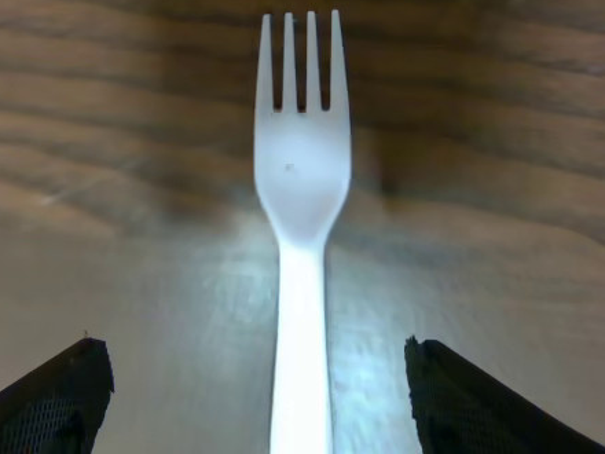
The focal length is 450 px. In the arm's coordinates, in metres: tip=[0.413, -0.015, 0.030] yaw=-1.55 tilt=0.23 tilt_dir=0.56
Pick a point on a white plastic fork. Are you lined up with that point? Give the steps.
White plastic fork: at (301, 235)
Spot straight below the gripper: (264, 289)
Offset right in the picture ≈ 0.010 m
Offset up in the picture ≈ 0.018 m
Picture right, in the arm's axes = (cos(yaw), sin(yaw)) = (cos(-1.55), sin(-1.55)) = (0.021, -1.000)
Picture up, in the arm's axes = (-sin(yaw), cos(yaw)) = (1.000, 0.021)
Move = offset right × picture right + offset up × picture up = 0.010 × (0.021, -1.000) + 0.018 × (1.000, 0.021) = (0.018, -0.010) m
Goal = tip + move = (0.413, -0.015) + (0.018, -0.010) = (0.431, -0.025) m
Distance to move = √(0.018² + (-0.010)²) = 0.021 m
Lined up (within 0.02 m)? 0.021 ≥ 0.02, so no
